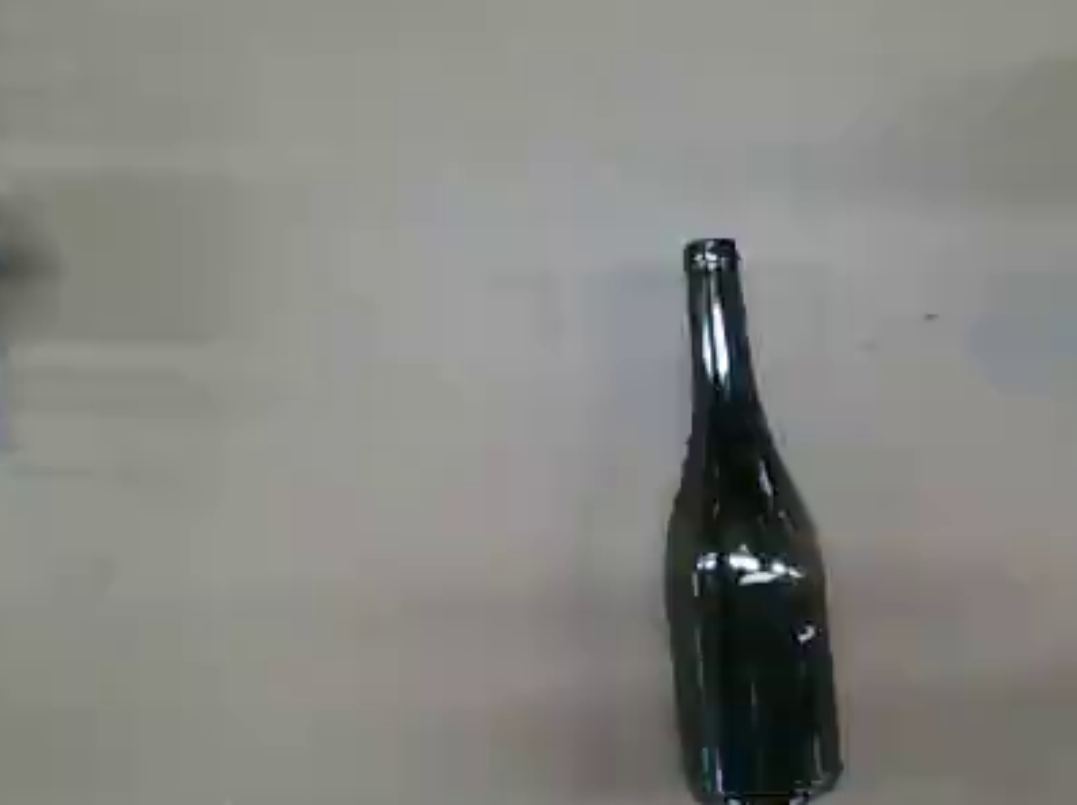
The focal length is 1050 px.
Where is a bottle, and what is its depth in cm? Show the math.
Location: (747, 584)
Edge pixels: (669, 531), (807, 517)
Size in pixels = √((807 - 669)² + (531 - 517)²) = 139 px
Actual size ≈ 7.2 cm
Distance = focal length · actual size / size in pixels = 1050 · 7.2 / 139 = 54.4 cm
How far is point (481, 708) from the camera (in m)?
0.616
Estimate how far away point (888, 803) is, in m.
0.626
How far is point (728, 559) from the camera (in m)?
0.532
